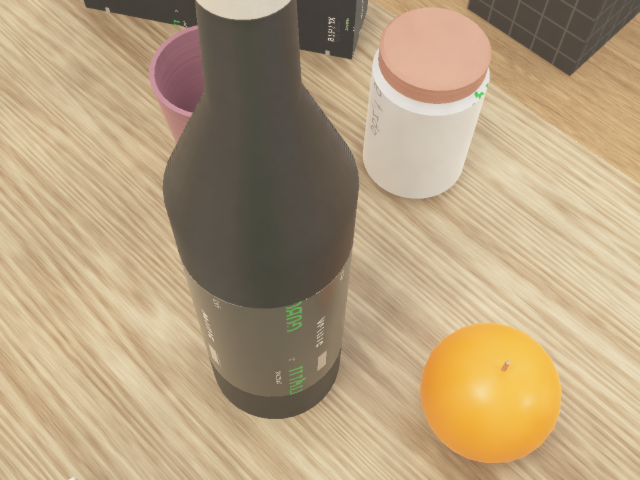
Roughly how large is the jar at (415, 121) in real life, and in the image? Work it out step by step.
True size ≈ 12.1 cm
Endpoints: (393, 193), (449, 10)
Apparent size = √((449 - 393)² + (193 - 10)²) = 191 px
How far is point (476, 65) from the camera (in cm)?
43.0
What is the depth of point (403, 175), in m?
0.492
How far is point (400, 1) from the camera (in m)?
1.693
